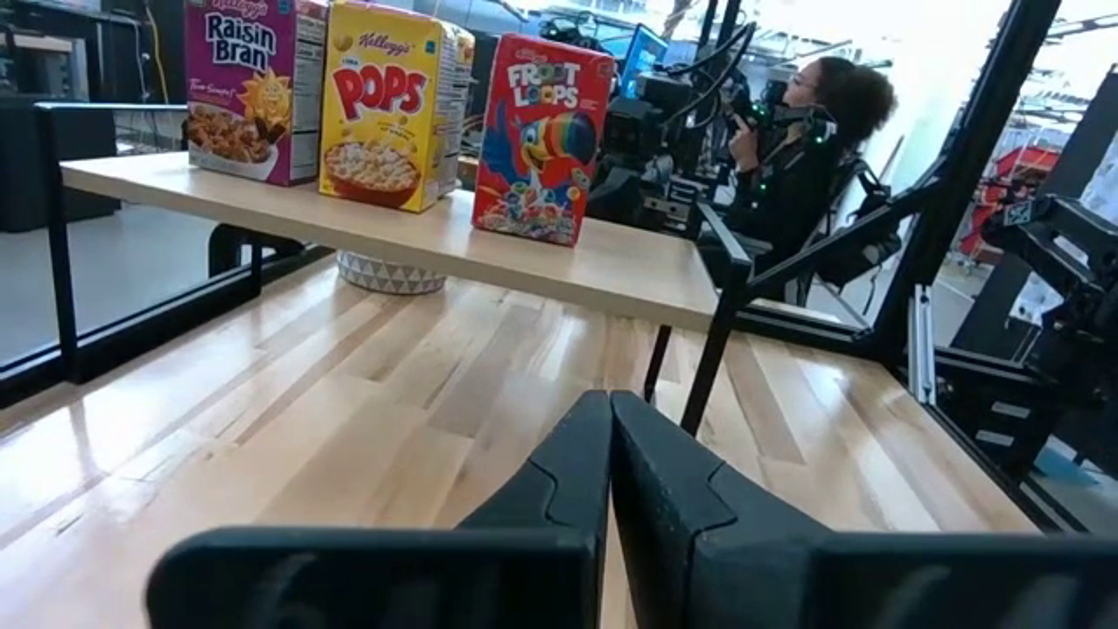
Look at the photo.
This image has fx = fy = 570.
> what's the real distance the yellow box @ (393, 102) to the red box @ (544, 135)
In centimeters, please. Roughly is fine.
Roughly 10 centimeters.
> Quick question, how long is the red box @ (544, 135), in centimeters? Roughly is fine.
Roughly 12 centimeters.
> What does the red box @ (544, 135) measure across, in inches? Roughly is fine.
Roughly 3 inches.
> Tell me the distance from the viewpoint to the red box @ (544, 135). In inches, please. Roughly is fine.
Roughly 15 inches.
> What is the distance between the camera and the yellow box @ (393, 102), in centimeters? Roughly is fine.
Roughly 37 centimeters.
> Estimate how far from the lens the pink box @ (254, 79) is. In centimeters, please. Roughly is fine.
Roughly 37 centimeters.
